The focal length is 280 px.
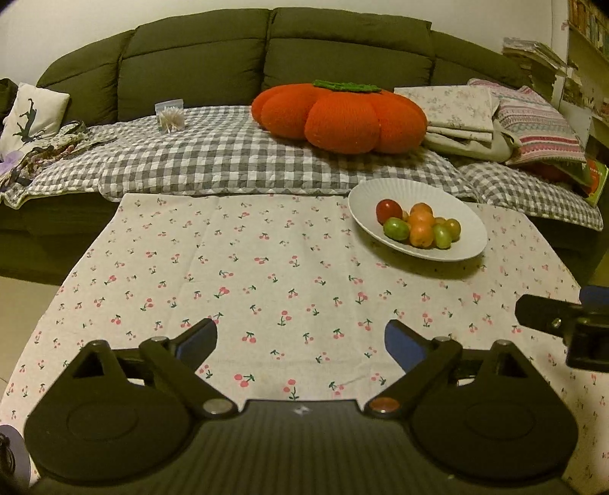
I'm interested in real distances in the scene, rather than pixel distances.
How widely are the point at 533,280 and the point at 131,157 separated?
2.404 ft

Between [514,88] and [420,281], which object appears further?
[514,88]

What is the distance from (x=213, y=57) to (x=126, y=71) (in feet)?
1.200

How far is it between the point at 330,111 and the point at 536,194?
530mm

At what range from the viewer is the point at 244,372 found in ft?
0.756

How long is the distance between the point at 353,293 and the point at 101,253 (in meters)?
0.349

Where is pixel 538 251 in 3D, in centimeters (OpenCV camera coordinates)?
(42.0, -0.9, 37.2)

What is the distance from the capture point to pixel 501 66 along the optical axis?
2.403 feet

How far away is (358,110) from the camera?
1.401 ft

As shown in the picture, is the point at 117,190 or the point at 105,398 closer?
the point at 105,398

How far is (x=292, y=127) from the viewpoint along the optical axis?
0.451 m

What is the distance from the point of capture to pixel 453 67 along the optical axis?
0.761 meters

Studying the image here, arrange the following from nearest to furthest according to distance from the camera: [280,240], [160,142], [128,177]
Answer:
[280,240]
[128,177]
[160,142]

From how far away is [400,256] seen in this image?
35.8 cm

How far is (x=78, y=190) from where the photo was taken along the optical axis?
1.435 ft

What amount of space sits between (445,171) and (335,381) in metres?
0.478

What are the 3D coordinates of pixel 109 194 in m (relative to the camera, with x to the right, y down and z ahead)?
(-0.364, -0.116, 0.441)

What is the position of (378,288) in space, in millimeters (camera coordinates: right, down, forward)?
(89, 37, 314)

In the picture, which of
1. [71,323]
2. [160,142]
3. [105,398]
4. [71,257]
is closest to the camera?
[105,398]

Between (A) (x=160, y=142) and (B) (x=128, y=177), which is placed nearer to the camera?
(B) (x=128, y=177)

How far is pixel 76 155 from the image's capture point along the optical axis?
0.544 meters

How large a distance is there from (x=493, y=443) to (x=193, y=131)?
2.194 ft

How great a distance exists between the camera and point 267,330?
268 millimetres
